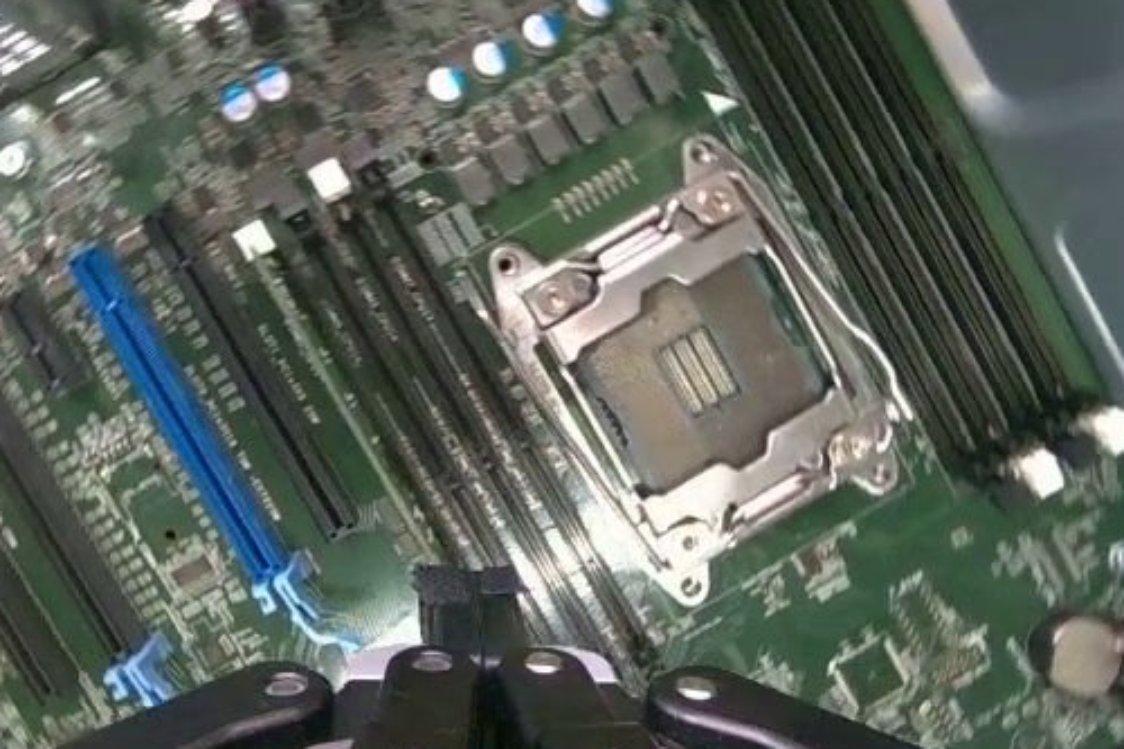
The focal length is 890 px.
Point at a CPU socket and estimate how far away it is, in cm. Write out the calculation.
Pixel: (691, 354)
Opposite edges: (614, 229), (795, 509)
Size in the image = √((795 - 614)² + (509 - 229)²) = 333 px
Physical size ≈ 8.4 cm
Depth = focal length · physical size / size in the image = 890 · 8.4 / 333 = 22.5 cm
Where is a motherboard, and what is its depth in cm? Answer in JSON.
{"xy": [506, 196], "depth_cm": 22.2}
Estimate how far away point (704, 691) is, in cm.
10.1
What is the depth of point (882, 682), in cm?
23.0
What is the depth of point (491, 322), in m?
0.22
